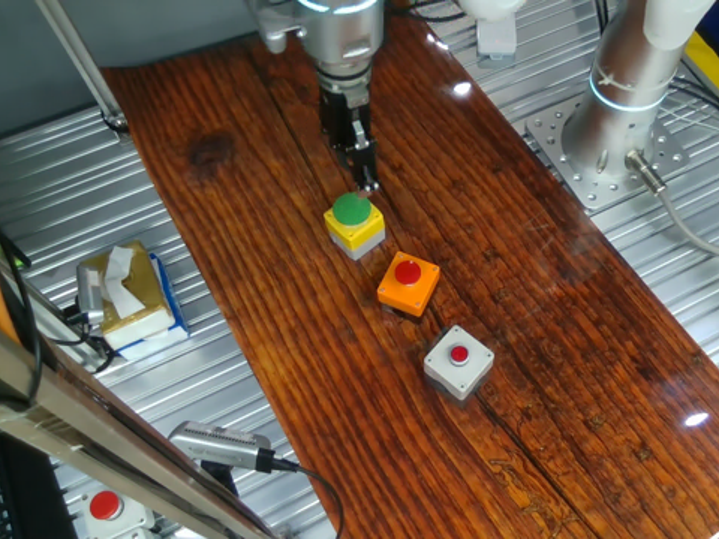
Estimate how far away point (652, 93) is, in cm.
105.1
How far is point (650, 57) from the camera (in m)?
0.981
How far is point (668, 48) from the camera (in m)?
0.970
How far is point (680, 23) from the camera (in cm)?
92.5
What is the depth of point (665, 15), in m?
0.899
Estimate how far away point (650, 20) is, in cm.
91.6
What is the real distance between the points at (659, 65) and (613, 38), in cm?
7.7
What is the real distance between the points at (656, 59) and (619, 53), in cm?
5.4
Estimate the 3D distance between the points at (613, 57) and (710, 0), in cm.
15.3
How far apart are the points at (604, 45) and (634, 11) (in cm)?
9.7
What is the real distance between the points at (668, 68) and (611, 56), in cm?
8.5
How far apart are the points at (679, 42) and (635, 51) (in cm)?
6.0
